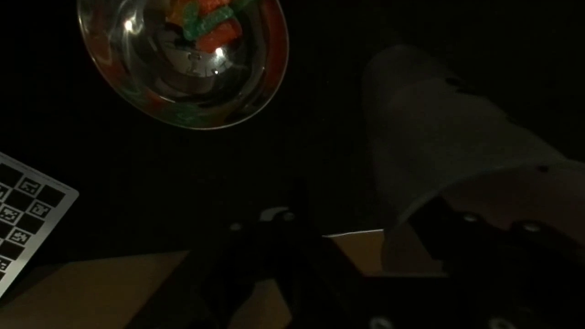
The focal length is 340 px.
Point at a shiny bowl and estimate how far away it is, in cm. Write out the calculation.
Location: (182, 91)
Opposite edges: (95, 65), (287, 65)
Size in pixels = 287 - 95 = 192 px
Physical size ≈ 11.9 cm
Distance from the camera = focal length × physical size / size in pixels = 340 × 11.9 / 192 = 21.1 cm
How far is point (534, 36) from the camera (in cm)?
26.0
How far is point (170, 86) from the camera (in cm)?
22.9
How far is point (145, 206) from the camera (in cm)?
36.5
